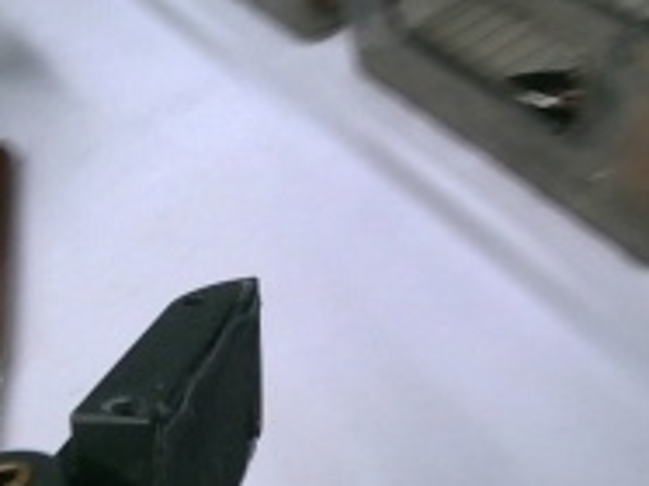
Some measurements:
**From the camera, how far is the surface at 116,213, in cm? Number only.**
26.8

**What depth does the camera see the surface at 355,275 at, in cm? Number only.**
23.0

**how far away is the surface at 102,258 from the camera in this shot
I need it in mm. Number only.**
254

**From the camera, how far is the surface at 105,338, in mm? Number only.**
232

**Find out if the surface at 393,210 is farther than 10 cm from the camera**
yes

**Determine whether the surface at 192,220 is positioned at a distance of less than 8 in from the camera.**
no

